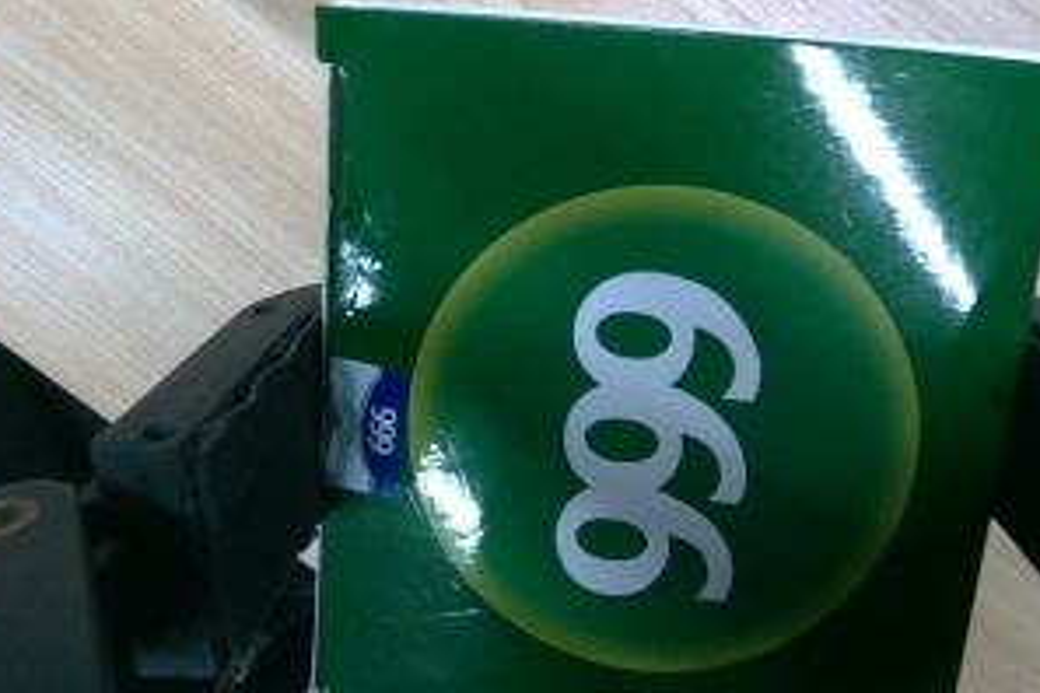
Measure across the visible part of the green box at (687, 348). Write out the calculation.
Physical span ≈ 6.7 cm
Edge pixels: (328, 346), (1022, 350)
Span in the image = sqrt((1022 - 328)^2 + (350 - 346)^2) = 694 px
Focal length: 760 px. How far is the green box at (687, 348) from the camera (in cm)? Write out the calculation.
Depth = focal length * physical span / span in the image = 760 * 6.7 / 694 = 7.3 cm
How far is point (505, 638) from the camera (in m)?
0.079
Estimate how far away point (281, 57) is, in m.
0.154
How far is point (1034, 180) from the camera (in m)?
0.068
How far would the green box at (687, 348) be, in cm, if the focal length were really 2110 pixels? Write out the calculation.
Depth = focal length * physical span / span in the image = 2110 * 6.7 / 694 = 20.4 cm
